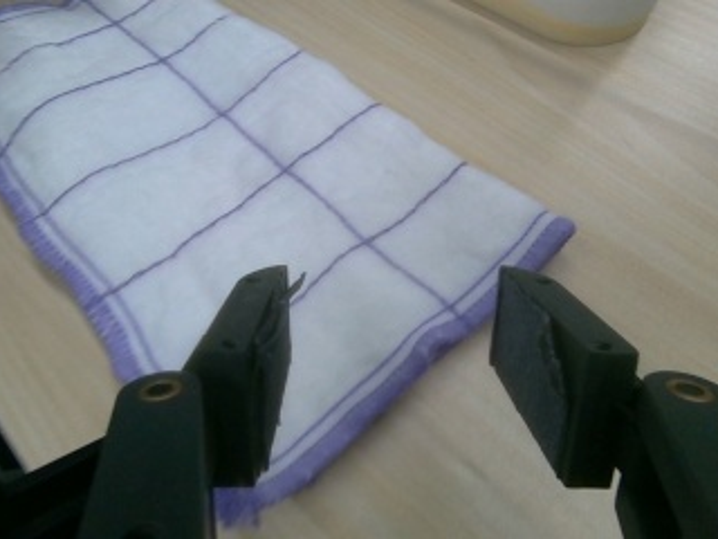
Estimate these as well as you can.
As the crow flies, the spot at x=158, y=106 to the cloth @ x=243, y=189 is 0.066 meters.
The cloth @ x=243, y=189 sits 0.195 meters from the camera.
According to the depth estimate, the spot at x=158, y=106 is 0.219 meters from the camera.
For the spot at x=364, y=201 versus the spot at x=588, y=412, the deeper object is the spot at x=364, y=201.
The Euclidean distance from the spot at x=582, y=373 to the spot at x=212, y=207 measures 0.156 meters.
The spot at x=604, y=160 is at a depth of 0.197 meters.
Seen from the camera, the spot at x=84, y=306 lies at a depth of 0.173 meters.
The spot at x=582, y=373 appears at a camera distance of 0.070 meters.
